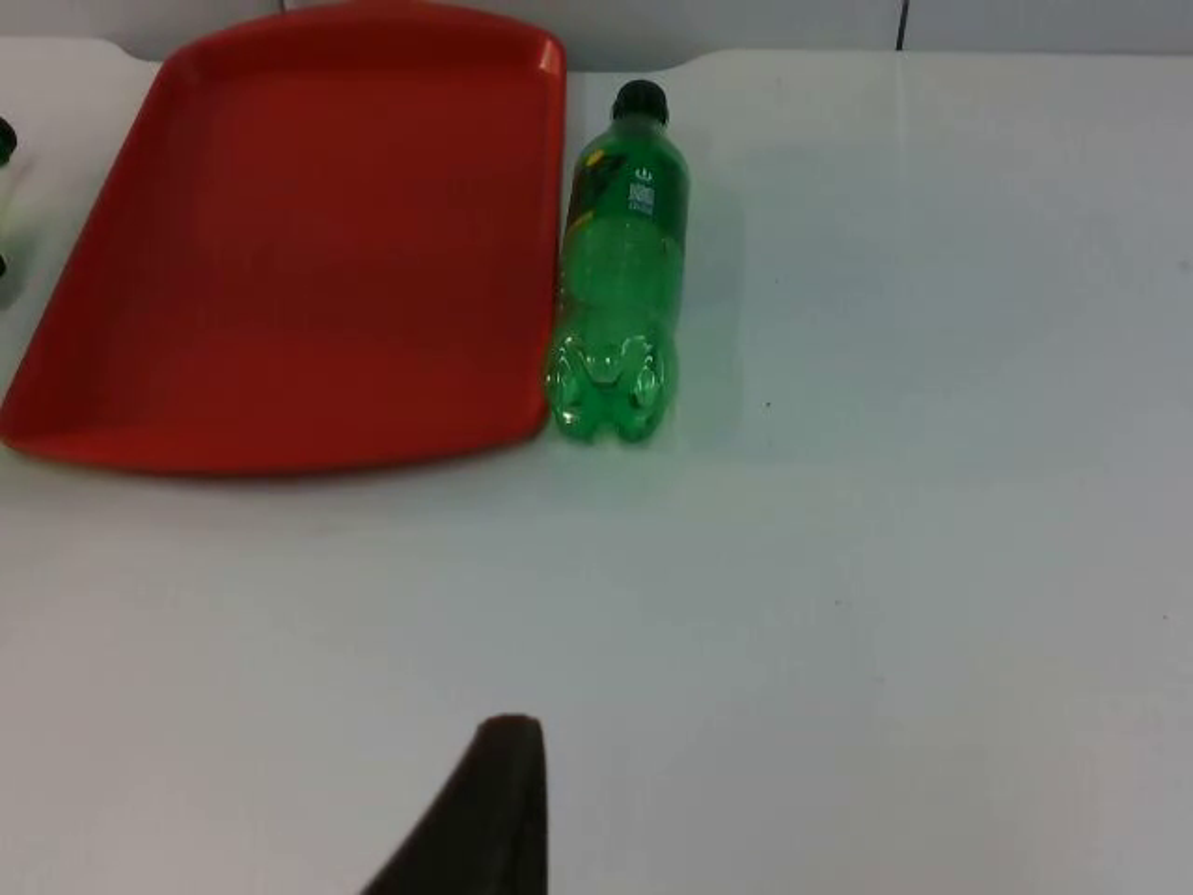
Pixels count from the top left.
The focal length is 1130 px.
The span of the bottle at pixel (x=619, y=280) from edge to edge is 5.8 cm.
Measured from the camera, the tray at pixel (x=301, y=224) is 63.1 cm away.
